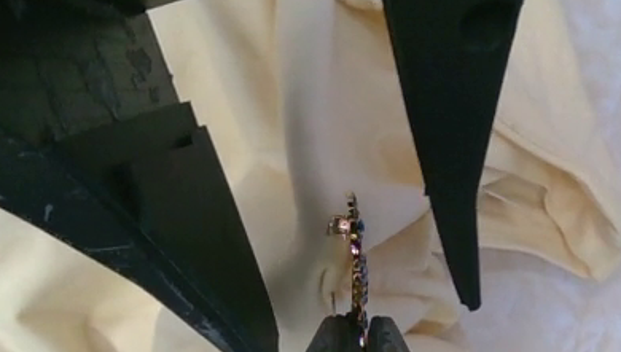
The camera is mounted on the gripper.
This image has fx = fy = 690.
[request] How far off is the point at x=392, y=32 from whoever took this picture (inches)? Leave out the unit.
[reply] 3
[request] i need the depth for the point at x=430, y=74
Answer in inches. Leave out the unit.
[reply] 4
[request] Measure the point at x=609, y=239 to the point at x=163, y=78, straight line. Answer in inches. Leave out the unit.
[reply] 10
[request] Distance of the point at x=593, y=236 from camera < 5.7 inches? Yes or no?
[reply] No
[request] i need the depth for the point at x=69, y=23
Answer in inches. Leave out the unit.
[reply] 5
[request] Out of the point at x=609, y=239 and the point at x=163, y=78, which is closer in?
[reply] point at x=163, y=78
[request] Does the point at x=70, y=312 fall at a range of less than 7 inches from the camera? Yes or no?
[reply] No
